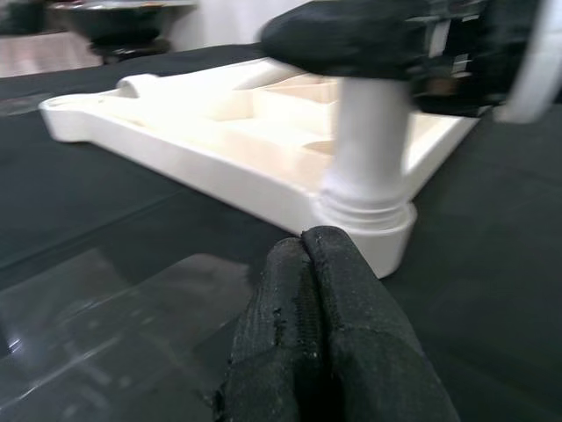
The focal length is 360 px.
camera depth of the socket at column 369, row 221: 16.4 cm
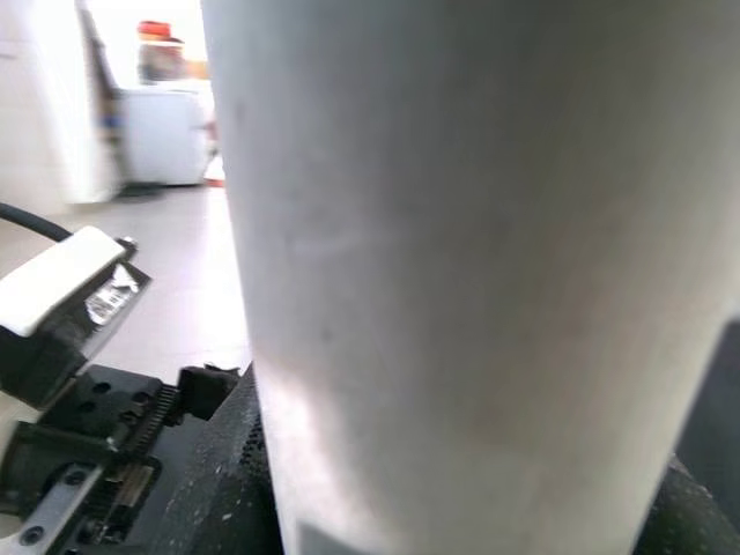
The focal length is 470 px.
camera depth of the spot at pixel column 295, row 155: 4.9 cm
